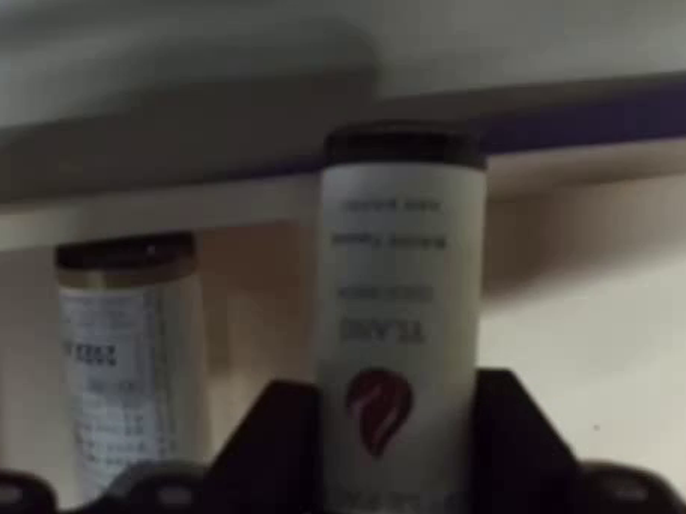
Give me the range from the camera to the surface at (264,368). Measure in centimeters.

21.1 cm

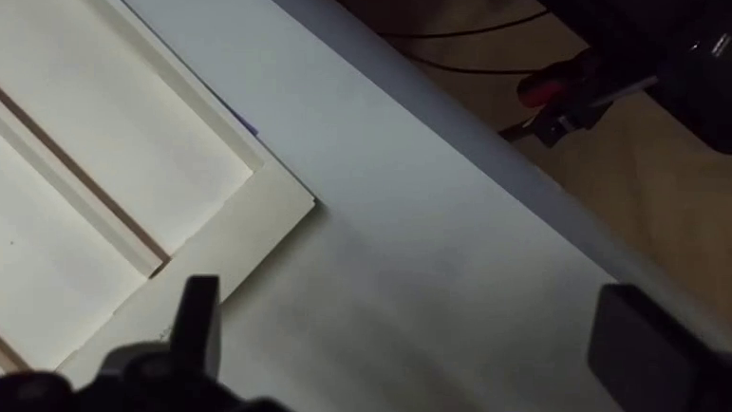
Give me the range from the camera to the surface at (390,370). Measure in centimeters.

42.4 cm

